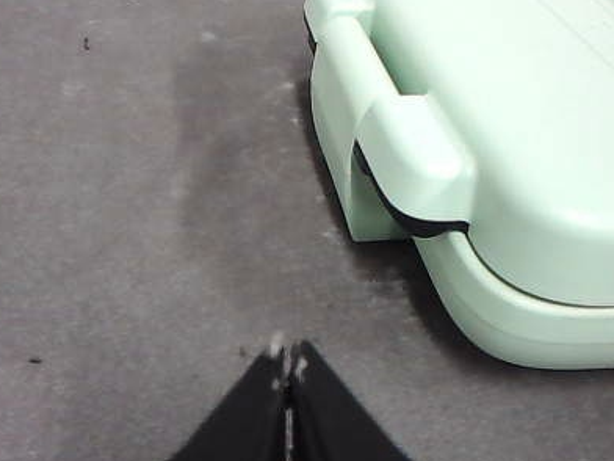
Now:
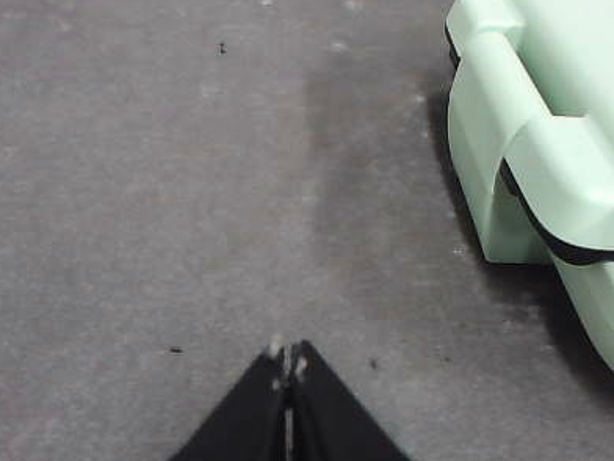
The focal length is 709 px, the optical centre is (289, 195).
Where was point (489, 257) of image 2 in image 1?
[355, 237]
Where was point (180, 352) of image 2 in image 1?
[40, 362]
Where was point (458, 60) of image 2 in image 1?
[315, 45]
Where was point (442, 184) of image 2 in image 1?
[311, 168]
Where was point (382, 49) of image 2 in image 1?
[252, 38]
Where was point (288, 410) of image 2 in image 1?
on the gripper
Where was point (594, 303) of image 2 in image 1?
[444, 273]
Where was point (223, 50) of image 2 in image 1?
[87, 47]
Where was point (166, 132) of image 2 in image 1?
[26, 135]
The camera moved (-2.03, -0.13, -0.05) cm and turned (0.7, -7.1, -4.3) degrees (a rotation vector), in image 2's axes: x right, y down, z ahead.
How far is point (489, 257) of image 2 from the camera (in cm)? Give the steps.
Same point in image 1: (355, 237)
Lens distortion: small
Without the rotation = (355, 237) rotated by (-0.7, 7.1, 4.3) degrees = (441, 255)
Parallax in x = 441 - 489 = -48 px
Pixels from centre = 441 - 289 = 152 px
Depth = (focal length * move right - pixels from centre * move ahead) / parallax = (709 * (-2.03) - 152 * (-0.05)) / (-48) = (-1439.27 - (-7.6)) / (-48) = -1431.67 / (-48) = 29.8 cm
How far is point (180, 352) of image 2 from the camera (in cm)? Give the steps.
Same point in image 1: (40, 362)
Lens distortion: small
Without the rotation = (40, 362) rotated by (-0.7, 7.1, 4.3) degrees = (123, 350)
Parallax in x = 123 - 180 = -57 px
Pixels from centre = 123 - 289 = -166 px
Depth = (focal length * move right - pixels from centre * move ahead) / parallax = (709 * (-2.03) - (-166) * (-0.05)) / (-57) = (-1439.27 - 8.3) / (-57) = -1447.57 / (-57) = 25.4 cm
